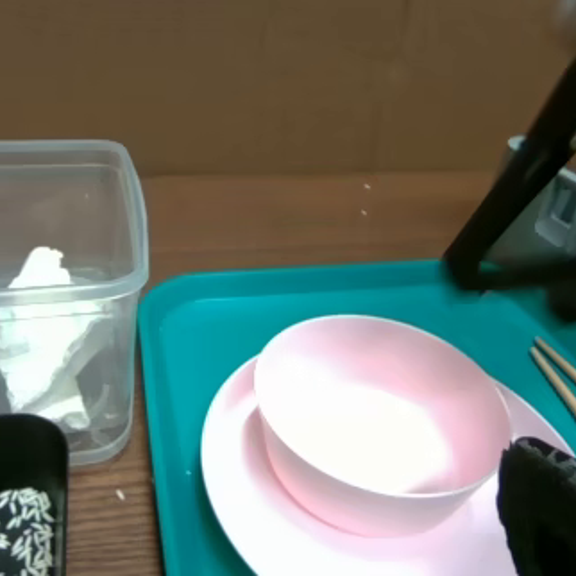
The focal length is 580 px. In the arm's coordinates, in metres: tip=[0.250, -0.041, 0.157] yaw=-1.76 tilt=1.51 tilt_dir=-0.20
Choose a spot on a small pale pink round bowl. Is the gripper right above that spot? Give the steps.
Small pale pink round bowl: at (385, 415)
Spot straight below the gripper: below the image
Error right in the image ≈ 0.100 m
Error up in the image ≈ 0.168 m
Image right, in the arm's axes = (cos(yaw), sin(yaw)) = (cos(-1.76), sin(-1.76)) = (-0.188, -0.982)
Image up, in the arm's axes = (-sin(yaw), cos(yaw)) = (0.982, -0.188)
Move = error right * image right + error up * image up = 0.100 * (-0.188, -0.982) + 0.168 * (0.982, -0.188) = (0.146, -0.130) m
Goal = tip + move = (0.250, -0.041) + (0.146, -0.130) = (0.396, -0.171) m
Length of the move = sqrt(0.146^2 + (-0.130)^2) = 0.195 m
Lined up (within 0.02 m)? 0.195 >= 0.02, so no
